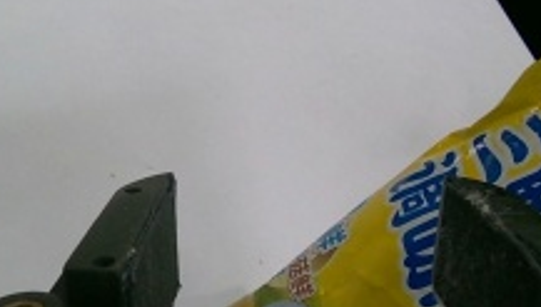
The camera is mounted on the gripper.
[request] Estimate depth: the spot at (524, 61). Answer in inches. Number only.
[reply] 22.7
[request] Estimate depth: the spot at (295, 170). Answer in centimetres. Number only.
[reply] 29.3
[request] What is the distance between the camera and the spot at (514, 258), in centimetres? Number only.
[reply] 7.7
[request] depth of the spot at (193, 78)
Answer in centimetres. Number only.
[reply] 27.8
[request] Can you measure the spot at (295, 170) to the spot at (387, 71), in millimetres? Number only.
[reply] 149
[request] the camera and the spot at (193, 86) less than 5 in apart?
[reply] no
